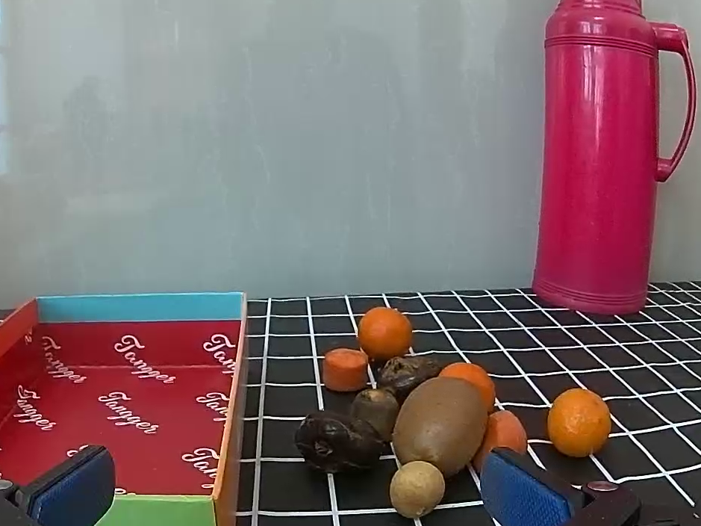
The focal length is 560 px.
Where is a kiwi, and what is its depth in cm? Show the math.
Pixel: (443, 416)
Opposite edges: (399, 411), (483, 436)
Size in the image = √((483 − 399)² + (436 − 411)²) = 88 px
Actual size ≈ 4.5 cm
Depth = focal length × actual size / size in the image = 560 × 4.5 / 88 = 28.6 cm
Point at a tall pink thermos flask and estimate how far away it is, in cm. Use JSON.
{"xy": [605, 170], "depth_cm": 47.4}
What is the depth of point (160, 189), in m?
0.57
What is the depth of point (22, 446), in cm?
30.1
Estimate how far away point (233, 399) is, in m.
0.25
